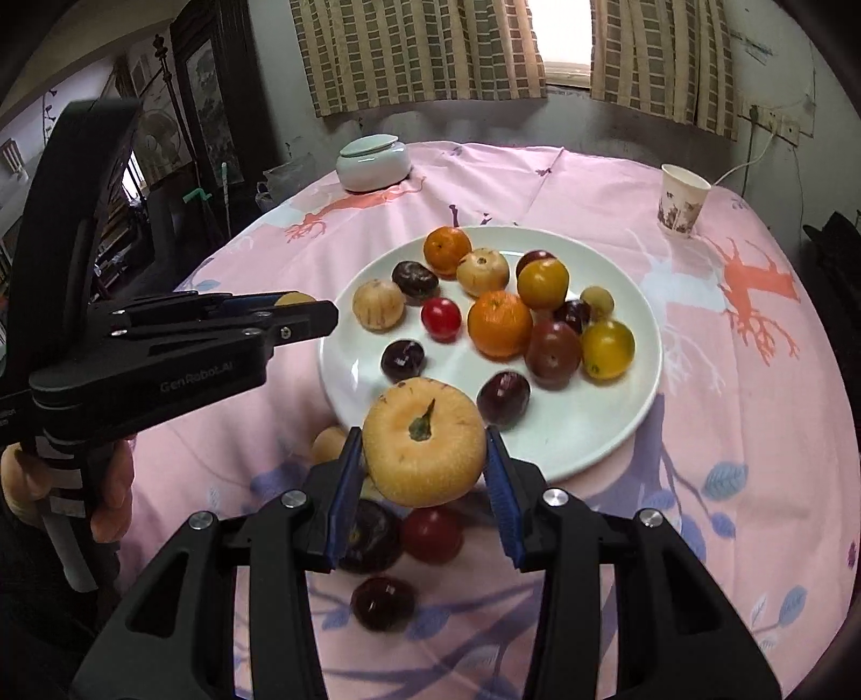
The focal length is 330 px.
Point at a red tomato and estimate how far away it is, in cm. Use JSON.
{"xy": [440, 314], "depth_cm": 24.7}
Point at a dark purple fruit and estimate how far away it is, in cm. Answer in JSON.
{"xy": [503, 399], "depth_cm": 18.7}
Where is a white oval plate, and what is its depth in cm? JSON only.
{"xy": [569, 428], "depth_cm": 19.2}
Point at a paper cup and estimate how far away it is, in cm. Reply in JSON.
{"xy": [683, 193], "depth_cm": 27.5}
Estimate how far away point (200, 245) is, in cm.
164.4
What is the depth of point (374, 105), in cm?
100.3
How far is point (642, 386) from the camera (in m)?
0.180
